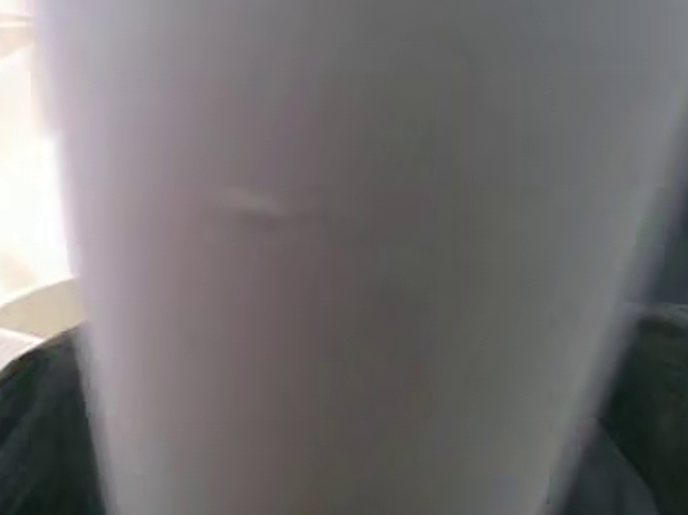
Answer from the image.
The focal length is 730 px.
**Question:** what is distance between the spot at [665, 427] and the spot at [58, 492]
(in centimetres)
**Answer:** 6.1 centimetres

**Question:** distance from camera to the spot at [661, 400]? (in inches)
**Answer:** 3.0 inches

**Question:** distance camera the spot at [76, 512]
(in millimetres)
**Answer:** 68 millimetres

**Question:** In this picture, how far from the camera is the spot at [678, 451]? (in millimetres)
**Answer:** 76 millimetres

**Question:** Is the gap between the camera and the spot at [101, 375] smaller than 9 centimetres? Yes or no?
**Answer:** yes

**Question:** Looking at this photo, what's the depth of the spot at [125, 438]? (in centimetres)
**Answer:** 5.7 centimetres

